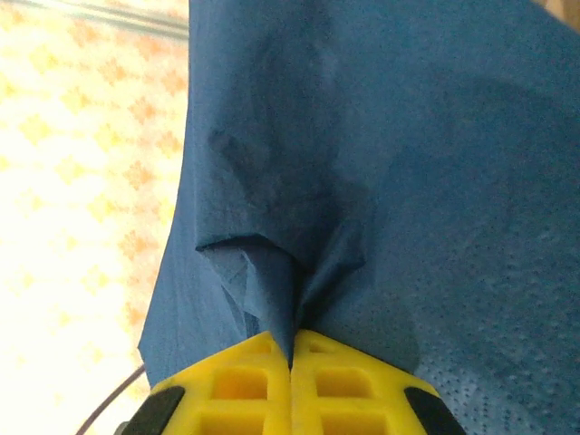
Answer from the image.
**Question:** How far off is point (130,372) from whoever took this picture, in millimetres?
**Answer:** 683

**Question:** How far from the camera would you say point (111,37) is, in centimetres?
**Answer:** 73.4

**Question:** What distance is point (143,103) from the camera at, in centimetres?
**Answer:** 74.6

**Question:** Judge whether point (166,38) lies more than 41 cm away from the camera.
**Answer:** yes

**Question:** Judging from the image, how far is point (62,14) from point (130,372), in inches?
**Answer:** 28.5

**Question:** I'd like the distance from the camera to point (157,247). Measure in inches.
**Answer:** 28.6

